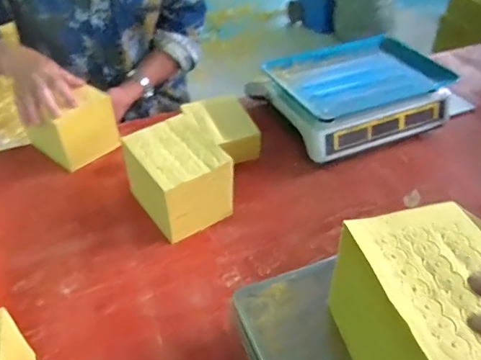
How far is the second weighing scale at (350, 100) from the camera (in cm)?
87.2
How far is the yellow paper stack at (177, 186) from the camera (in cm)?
69.6
